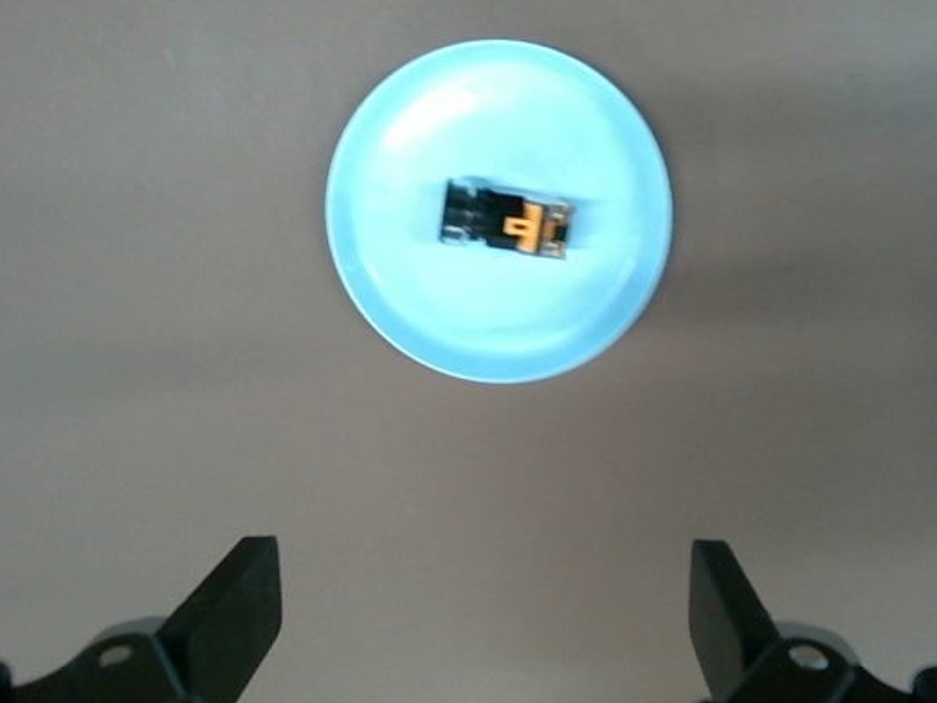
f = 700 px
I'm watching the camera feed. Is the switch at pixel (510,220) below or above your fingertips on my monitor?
above

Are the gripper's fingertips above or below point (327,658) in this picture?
above

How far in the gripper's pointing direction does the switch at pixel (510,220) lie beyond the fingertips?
around 20.0 cm

